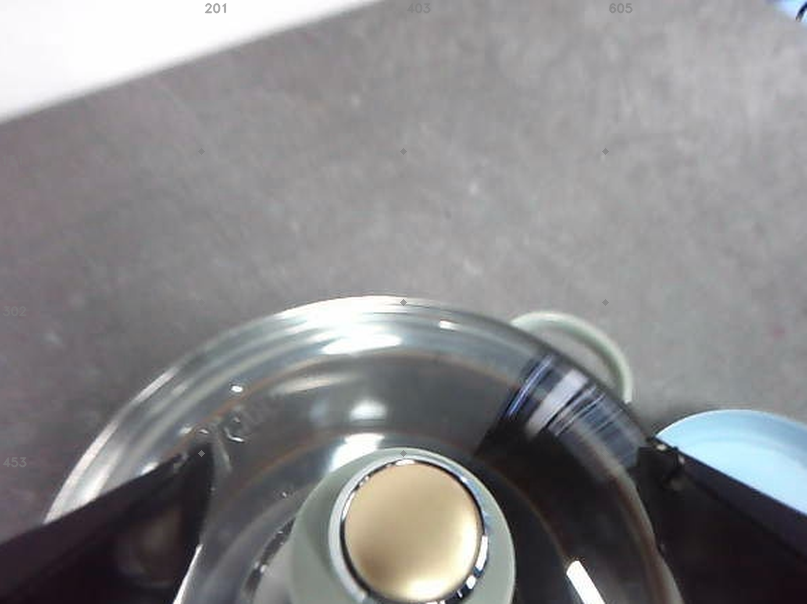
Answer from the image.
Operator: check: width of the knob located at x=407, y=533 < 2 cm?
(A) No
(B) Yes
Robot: A
